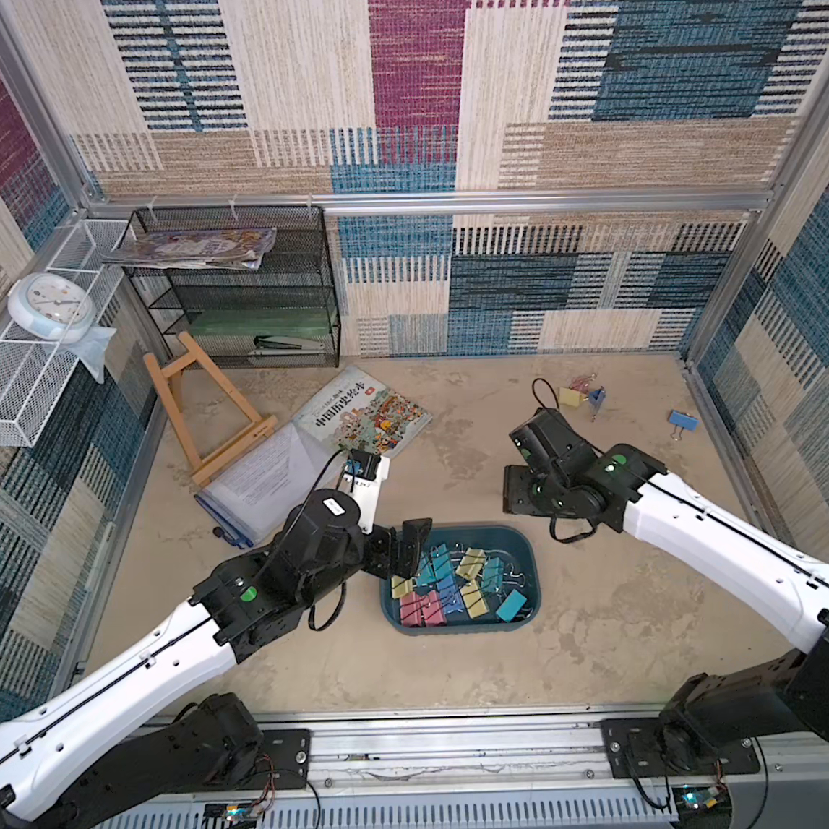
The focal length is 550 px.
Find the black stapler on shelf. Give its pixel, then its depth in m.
(263, 342), 1.124 m
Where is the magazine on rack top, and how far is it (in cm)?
(242, 249), 88.4 cm
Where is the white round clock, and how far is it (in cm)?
(65, 309), 77.2 cm
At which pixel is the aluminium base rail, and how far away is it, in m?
(475, 767), 0.740 m
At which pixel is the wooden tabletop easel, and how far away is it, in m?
(201, 473), 0.993 m
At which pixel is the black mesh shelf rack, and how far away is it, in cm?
(280, 312), 110.5 cm
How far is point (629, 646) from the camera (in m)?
0.84
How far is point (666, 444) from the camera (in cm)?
108.1
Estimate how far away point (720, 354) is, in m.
1.17
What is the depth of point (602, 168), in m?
0.93
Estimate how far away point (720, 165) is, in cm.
92.9
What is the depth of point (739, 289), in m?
1.09
